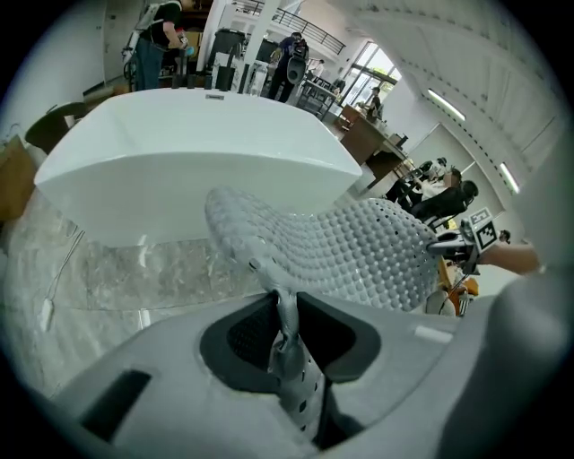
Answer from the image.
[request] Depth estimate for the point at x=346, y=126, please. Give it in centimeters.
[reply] 317.9 centimetres
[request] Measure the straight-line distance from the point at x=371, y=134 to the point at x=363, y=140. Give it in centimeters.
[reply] 11.2 centimetres
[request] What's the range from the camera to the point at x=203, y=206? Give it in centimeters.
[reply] 51.8 centimetres
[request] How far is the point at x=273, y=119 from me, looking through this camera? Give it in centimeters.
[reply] 79.0 centimetres
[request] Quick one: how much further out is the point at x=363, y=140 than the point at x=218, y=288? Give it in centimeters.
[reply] 56.1 centimetres
